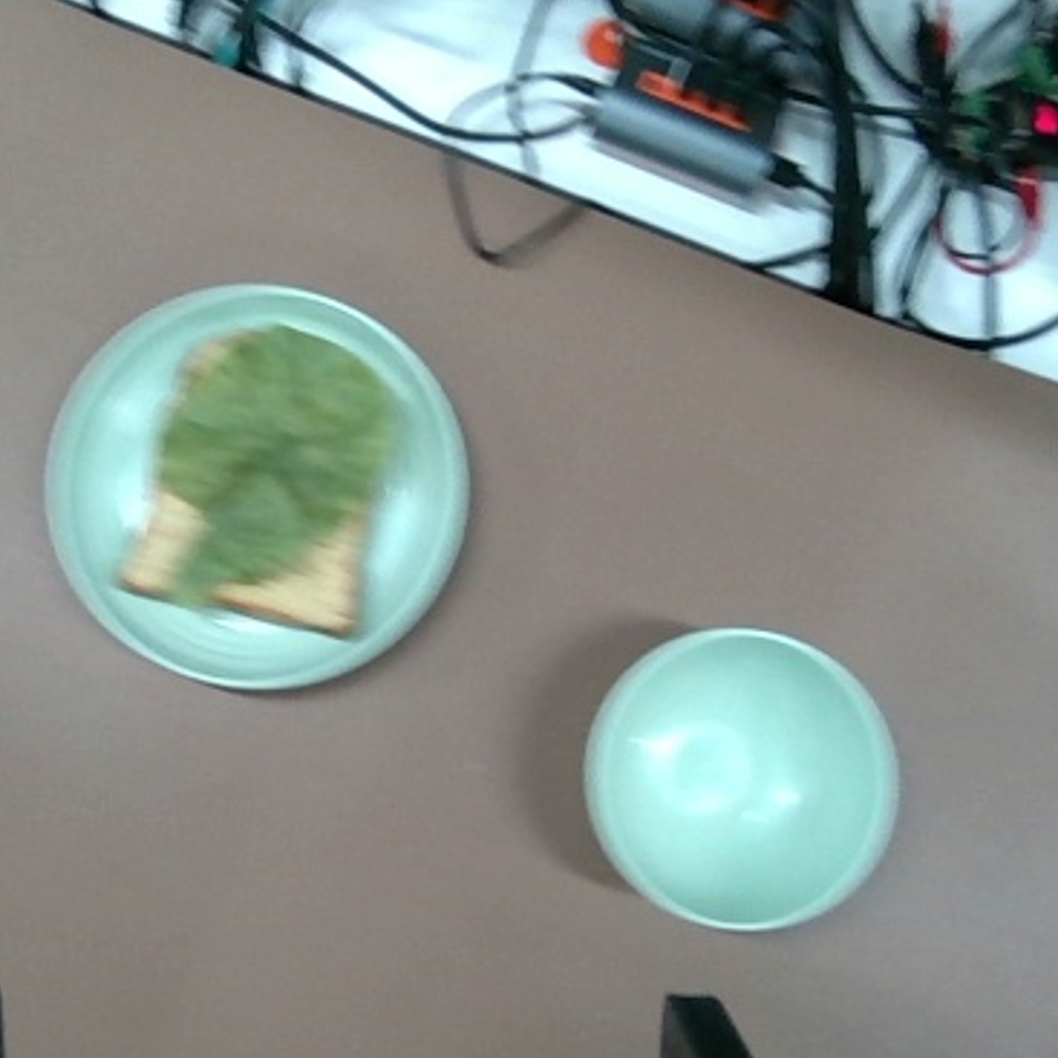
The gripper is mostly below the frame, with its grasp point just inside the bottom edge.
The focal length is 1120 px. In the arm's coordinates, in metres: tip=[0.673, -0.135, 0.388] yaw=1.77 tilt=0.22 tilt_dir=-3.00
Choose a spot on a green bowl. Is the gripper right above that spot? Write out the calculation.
Green bowl: pixel (745, 779)
Spot straight below the gripper: (378, 859)
Error right in the picture ≈ 0.179 m
Error up in the picture ≈ 0.035 m
Picture right, in the arm's axes = (cos(yaw), sin(yaw)) = (cos(1.77), sin(1.77)) = (-0.198, 0.980)
Picture up, in the arm's axes = (-sin(yaw), cos(yaw)) = (-0.980, -0.198)
Move = error right · picture right + error up · picture up = 0.179 · (-0.198, 0.980) + 0.035 · (-0.980, -0.198) = (-0.070, 0.168) m
Target = tip + move = (0.673, -0.135) + (-0.070, 0.168) = (0.603, 0.033) m
Length of the move = √((-0.070)² + 0.168²) = 0.182 m
Lined up (within 0.02 m)? 0.182 ≥ 0.02, so no
